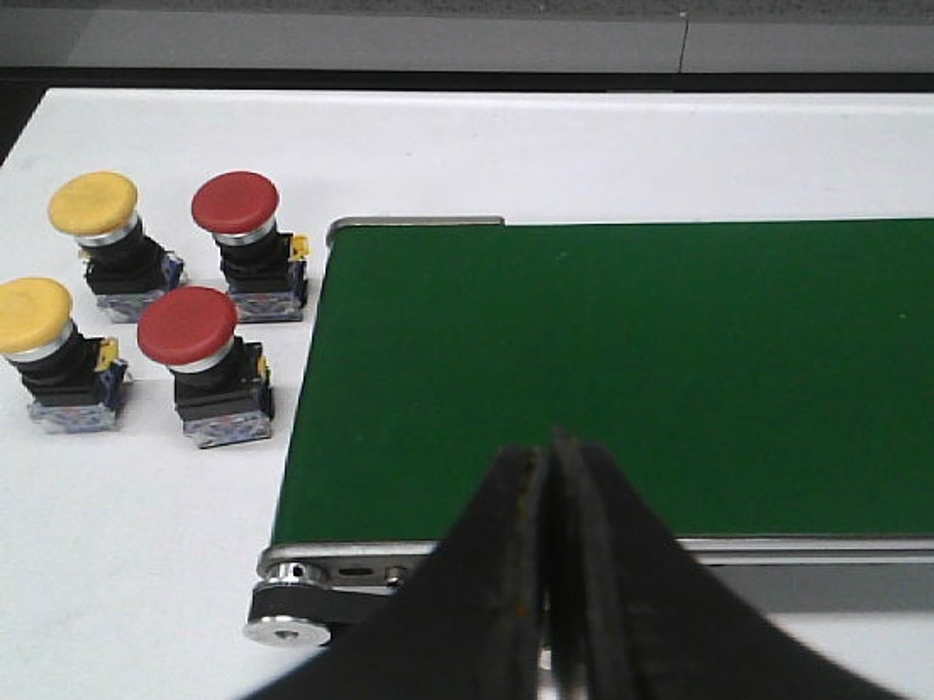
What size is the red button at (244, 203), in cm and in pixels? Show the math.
True size ≈ 3.7 cm
Endpoints: (192, 203), (277, 203)
Apparent size = 277 - 192 = 85 px
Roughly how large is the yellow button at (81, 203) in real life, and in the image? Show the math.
True size ≈ 3.7 cm
Endpoints: (50, 203), (134, 203)
Apparent size = 134 - 50 = 84 px
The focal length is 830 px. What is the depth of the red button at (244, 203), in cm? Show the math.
Distance from the camera = focal length * true size / apparent size = 830 * 3.7 / 85 = 36.1 cm
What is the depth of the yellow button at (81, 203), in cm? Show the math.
Distance from the camera = focal length * true size / apparent size = 830 * 3.7 / 84 = 36.6 cm
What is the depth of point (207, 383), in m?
0.344
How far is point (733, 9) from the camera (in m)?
0.496
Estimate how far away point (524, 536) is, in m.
0.085
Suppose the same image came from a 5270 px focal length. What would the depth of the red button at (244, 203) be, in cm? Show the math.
Distance from the camera = focal length * true size / apparent size = 5270 * 3.7 / 85 = 229.4 cm
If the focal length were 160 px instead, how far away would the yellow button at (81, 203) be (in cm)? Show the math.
Distance from the camera = focal length * true size / apparent size = 160 * 3.7 / 84 = 7.0 cm
